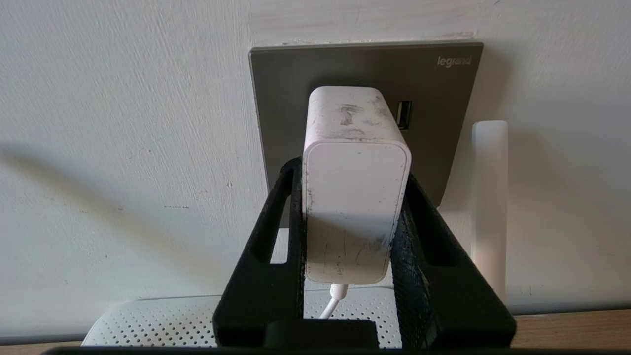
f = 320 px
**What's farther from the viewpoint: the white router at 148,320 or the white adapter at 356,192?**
the white router

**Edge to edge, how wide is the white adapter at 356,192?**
around 3.0 cm

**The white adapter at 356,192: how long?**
around 7.3 cm

